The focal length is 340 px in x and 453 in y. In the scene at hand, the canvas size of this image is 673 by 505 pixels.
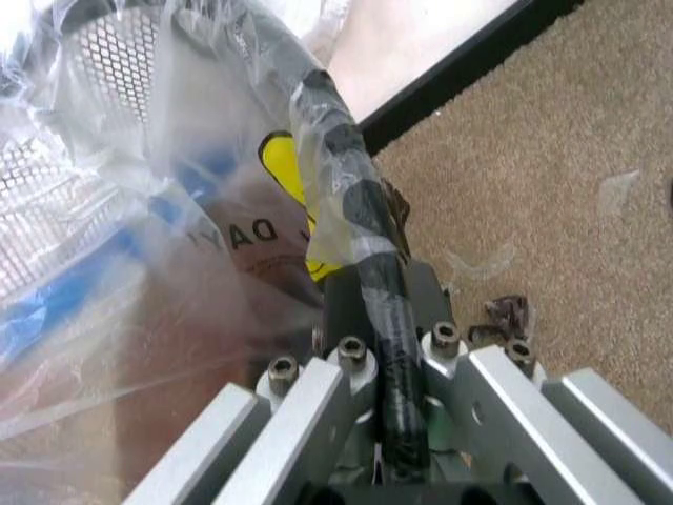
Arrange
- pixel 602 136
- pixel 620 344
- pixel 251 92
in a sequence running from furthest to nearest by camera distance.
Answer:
1. pixel 602 136
2. pixel 620 344
3. pixel 251 92

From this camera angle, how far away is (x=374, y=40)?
378mm

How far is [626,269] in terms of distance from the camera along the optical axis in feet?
1.003

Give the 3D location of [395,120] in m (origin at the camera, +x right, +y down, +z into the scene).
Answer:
(0.085, -0.136, 0.459)

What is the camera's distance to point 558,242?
0.340 metres

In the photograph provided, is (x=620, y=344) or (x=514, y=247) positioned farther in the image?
(x=514, y=247)

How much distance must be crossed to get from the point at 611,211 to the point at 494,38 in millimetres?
193

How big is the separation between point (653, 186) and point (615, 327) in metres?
0.106

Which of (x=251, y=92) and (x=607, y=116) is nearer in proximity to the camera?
(x=251, y=92)

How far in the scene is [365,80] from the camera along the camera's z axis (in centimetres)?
41.1

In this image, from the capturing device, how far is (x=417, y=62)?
1.337ft

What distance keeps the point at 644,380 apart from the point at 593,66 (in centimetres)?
24.7

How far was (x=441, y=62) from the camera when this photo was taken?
412 millimetres

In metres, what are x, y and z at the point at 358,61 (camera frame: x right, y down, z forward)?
(0.029, -0.167, 0.392)

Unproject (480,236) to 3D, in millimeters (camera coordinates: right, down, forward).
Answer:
(167, -16, 385)

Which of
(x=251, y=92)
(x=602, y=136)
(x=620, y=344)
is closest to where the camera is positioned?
(x=251, y=92)

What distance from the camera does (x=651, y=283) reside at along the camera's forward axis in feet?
0.964

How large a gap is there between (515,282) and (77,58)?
0.373m

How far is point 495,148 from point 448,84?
0.087 meters

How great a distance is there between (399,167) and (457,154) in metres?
0.078

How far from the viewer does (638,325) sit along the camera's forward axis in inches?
11.45

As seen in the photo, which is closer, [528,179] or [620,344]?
[620,344]

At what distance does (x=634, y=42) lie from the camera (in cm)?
34.9
